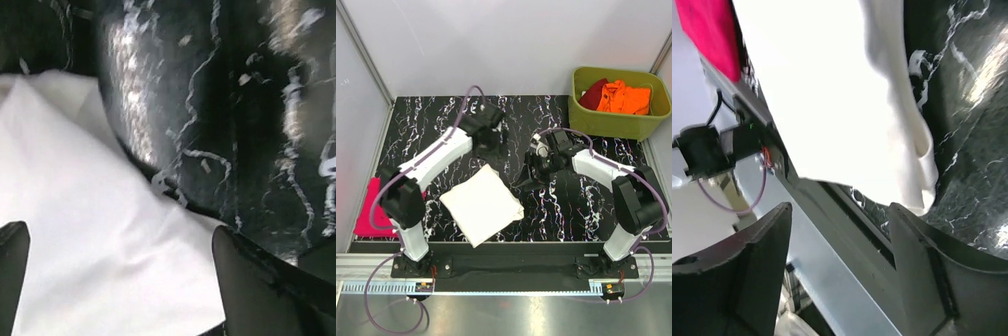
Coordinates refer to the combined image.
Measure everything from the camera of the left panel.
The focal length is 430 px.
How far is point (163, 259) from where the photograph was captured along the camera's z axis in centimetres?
29.3

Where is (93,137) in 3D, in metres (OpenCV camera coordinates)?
(-0.045, -0.018, 0.253)

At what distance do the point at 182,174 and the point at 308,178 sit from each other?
3.91 inches

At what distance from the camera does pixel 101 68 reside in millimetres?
266

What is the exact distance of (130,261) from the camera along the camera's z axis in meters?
0.28

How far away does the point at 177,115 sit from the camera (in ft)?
0.95

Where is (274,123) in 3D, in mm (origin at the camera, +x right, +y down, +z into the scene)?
(75, -31, 309)

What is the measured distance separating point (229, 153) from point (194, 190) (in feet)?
0.12

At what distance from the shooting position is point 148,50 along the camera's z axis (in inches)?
10.58

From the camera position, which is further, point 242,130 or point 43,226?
point 242,130

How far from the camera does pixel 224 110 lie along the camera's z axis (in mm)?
297

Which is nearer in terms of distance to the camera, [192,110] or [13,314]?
[13,314]

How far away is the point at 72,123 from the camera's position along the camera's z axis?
0.24 metres

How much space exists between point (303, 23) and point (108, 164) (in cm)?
15.8

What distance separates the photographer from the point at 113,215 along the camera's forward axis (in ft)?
0.88

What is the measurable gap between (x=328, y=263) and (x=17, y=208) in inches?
7.29

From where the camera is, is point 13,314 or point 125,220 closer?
point 13,314
